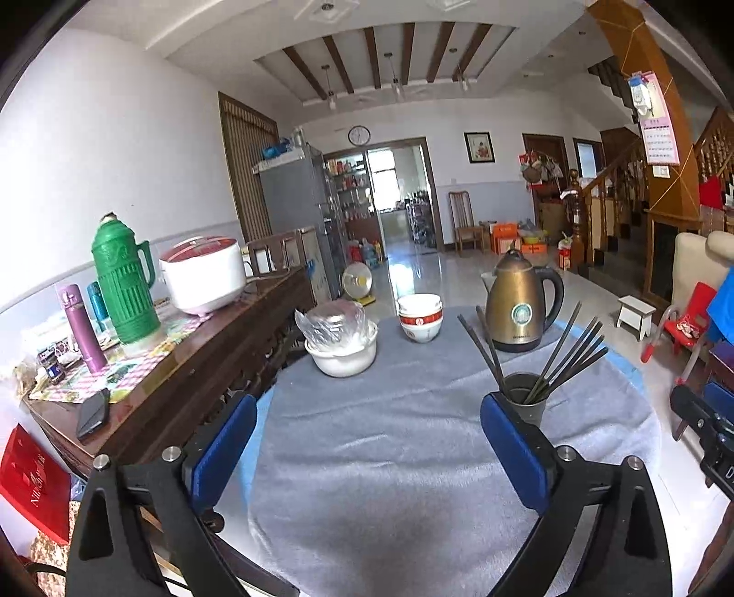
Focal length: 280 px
Between the green thermos at x=124, y=285 and the white rice cooker at x=204, y=276, the one closer to the camera is the green thermos.
In the depth comparison of the surface at x=275, y=164 and the surface at x=358, y=182, the closer one is the surface at x=275, y=164.
A straight line from the white rice cooker at x=204, y=276 to the green thermos at x=124, y=285 would be 0.21 m long.
